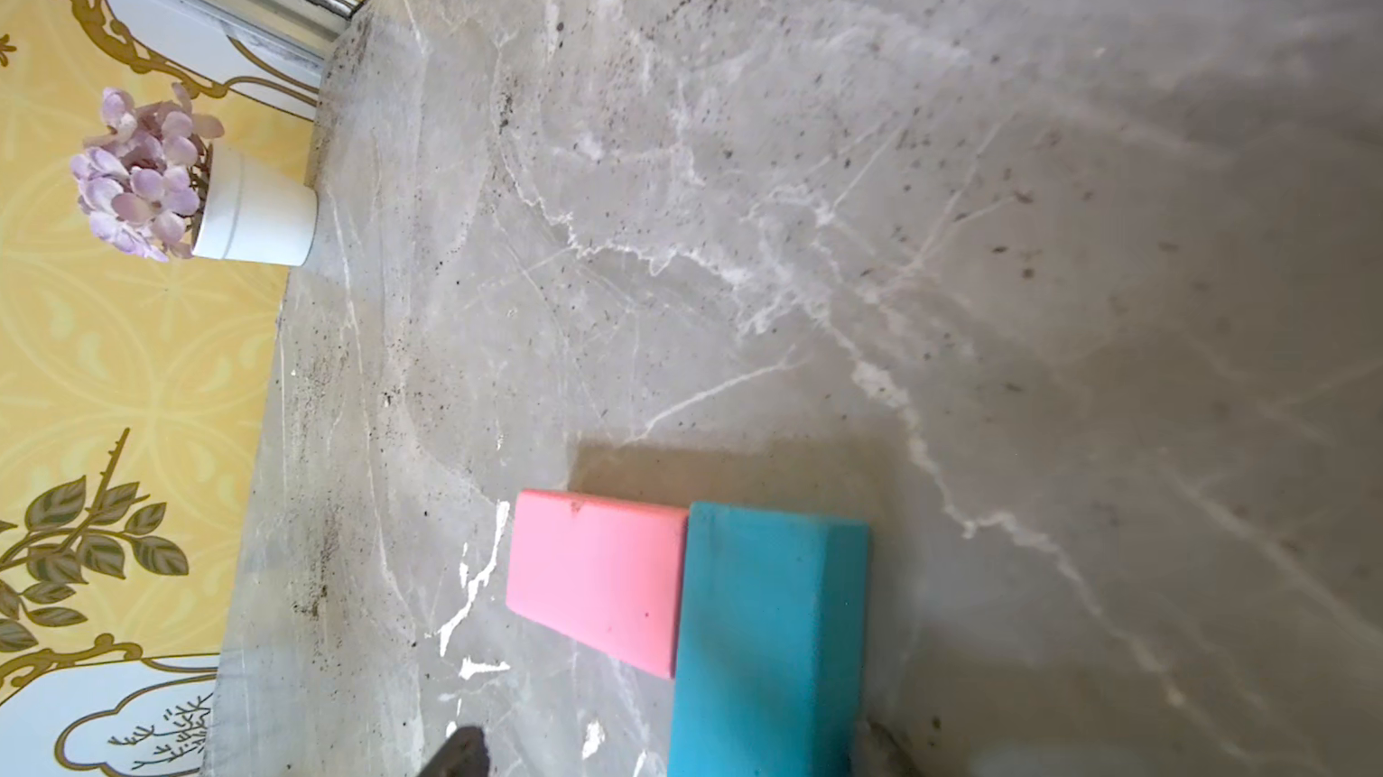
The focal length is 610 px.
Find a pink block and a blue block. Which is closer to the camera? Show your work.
Pink block: at (593, 578), depth ≈ 12.6 cm
Blue block: at (774, 585), depth ≈ 9.3 cm
Compare the depths: 9.3 < 12.6
Answer: blue block
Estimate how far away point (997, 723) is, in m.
0.085
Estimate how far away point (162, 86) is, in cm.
42.8
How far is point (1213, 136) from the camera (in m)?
0.077
